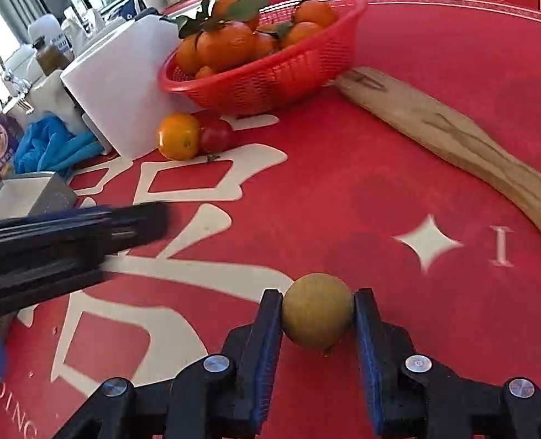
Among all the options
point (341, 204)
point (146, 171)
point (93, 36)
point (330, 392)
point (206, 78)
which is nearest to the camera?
point (330, 392)

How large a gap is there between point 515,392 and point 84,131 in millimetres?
393

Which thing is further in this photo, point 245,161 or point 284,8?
point 284,8

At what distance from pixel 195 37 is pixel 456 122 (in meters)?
0.20

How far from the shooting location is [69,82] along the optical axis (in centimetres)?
21.6

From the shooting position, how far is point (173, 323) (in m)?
0.16

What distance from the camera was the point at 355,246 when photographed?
0.14m

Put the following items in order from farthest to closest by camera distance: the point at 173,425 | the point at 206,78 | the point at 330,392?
the point at 206,78 > the point at 330,392 > the point at 173,425

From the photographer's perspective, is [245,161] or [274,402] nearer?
[274,402]

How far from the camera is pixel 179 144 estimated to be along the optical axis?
0.715 ft

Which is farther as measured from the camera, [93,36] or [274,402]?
[93,36]

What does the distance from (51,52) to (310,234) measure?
32.2cm

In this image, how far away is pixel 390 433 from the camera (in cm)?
6.1

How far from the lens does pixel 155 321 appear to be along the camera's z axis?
16.2 centimetres

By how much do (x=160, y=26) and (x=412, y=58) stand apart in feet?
0.68

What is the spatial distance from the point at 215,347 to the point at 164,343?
0.03 m

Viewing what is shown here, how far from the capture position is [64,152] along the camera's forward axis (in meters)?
0.30

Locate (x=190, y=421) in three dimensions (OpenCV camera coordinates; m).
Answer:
(-0.017, 0.041, 0.060)

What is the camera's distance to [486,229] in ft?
0.40

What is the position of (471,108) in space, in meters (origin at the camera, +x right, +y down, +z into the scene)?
(0.113, -0.064, 0.163)

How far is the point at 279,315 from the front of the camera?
0.11 m

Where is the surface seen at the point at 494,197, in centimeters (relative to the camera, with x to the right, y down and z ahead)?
(9.8, -0.9, 12.7)

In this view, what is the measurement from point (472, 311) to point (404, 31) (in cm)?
24.4
